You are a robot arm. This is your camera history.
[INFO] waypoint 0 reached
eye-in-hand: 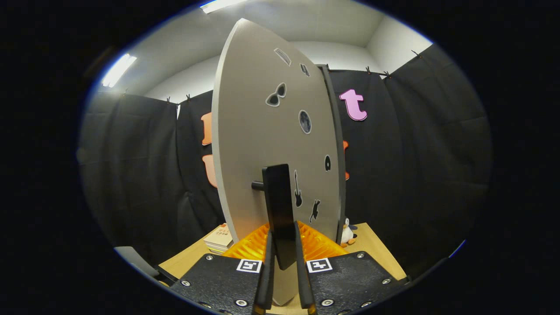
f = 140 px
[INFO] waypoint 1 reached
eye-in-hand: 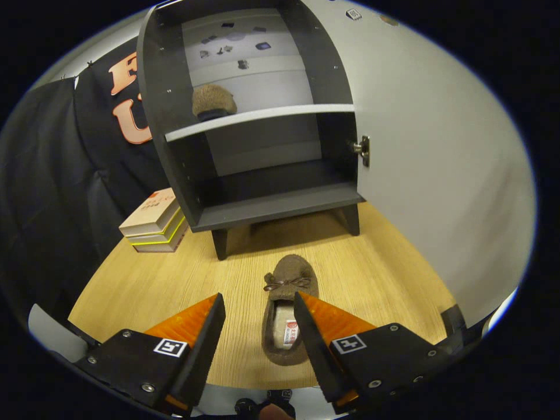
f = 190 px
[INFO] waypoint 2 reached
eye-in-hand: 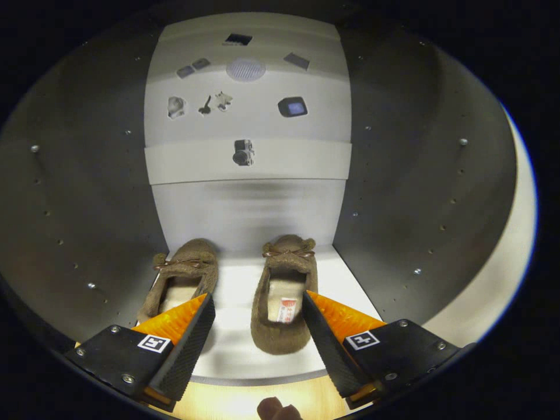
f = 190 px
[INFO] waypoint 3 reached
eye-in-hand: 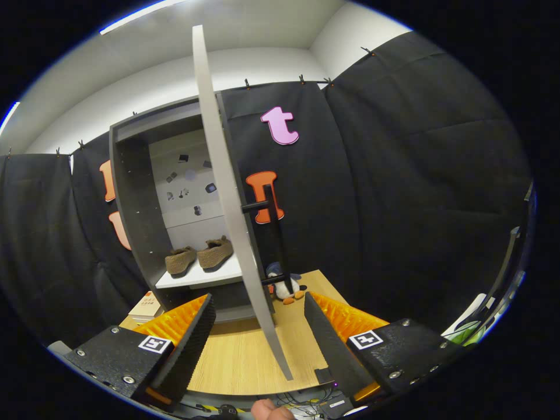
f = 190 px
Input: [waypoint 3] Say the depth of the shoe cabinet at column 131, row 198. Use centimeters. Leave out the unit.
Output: 48.1
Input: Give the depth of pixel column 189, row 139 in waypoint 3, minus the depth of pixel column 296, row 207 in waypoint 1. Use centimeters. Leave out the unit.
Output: 37.5
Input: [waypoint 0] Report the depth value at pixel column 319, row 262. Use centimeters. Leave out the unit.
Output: 5.6
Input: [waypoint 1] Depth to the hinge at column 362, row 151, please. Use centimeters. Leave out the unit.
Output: 25.8
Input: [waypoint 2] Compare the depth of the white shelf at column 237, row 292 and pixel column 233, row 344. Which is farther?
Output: white shelf at column 237, row 292
